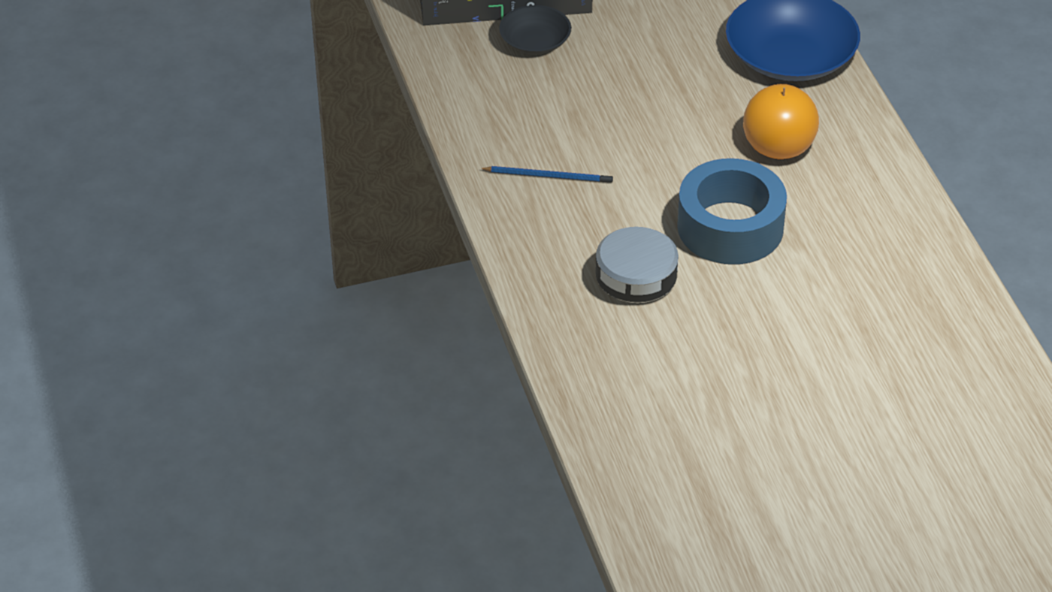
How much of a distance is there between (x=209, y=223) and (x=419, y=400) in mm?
494

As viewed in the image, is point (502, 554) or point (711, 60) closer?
point (711, 60)

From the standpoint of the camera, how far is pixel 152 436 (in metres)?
3.435

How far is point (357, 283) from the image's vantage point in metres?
3.643

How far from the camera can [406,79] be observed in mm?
2761

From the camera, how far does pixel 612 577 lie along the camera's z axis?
226.4cm

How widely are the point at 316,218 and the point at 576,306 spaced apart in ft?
4.255

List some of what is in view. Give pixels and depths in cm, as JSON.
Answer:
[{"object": "pencil", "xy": [549, 173], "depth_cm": 264.0}]

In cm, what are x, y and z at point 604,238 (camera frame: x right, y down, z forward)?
(8.1, -6.0, 253.2)

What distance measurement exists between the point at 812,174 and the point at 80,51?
1750mm

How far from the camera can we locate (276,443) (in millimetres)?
3425

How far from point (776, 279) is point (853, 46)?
35.7cm

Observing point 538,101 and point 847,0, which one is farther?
point 847,0

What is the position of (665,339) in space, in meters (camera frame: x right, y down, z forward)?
(0.141, 0.044, 2.476)

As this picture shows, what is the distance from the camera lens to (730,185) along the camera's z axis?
2599 mm

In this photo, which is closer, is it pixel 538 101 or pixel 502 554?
pixel 538 101

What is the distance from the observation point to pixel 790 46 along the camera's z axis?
109.91 inches

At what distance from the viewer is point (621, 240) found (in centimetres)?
252.6
